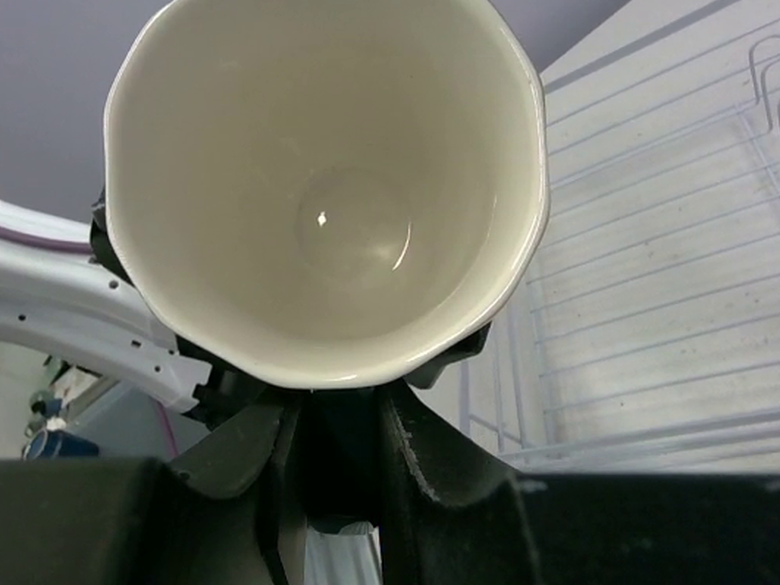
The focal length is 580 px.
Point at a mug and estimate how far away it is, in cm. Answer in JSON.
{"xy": [325, 166], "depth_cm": 14.8}
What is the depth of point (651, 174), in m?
0.508
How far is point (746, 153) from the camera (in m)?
0.461
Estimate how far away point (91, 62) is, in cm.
60.3
